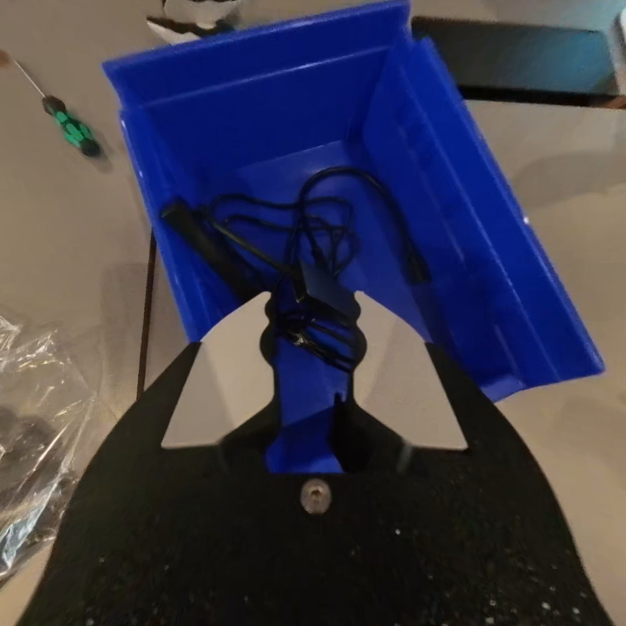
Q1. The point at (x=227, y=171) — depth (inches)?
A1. 10.3 inches

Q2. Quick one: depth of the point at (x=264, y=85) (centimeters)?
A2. 20.2 centimeters

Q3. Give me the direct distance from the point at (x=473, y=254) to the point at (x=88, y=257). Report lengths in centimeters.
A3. 33.0 centimeters

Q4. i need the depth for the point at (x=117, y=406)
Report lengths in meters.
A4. 0.220 meters

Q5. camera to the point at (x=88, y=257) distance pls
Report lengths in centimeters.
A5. 23.8 centimeters

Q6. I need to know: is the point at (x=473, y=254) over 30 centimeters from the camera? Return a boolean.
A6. false

